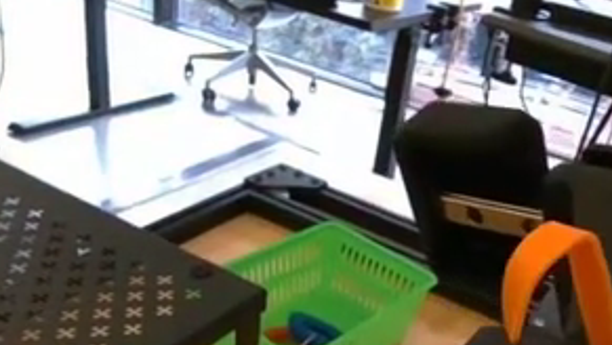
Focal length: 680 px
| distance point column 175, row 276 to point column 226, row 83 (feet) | 11 |
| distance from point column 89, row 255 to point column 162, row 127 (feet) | 9 |
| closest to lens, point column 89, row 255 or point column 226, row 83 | point column 89, row 255 |
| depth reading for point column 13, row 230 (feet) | 1 |
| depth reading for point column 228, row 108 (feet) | 11 |
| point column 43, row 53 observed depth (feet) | 12 |
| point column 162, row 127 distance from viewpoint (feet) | 10 |
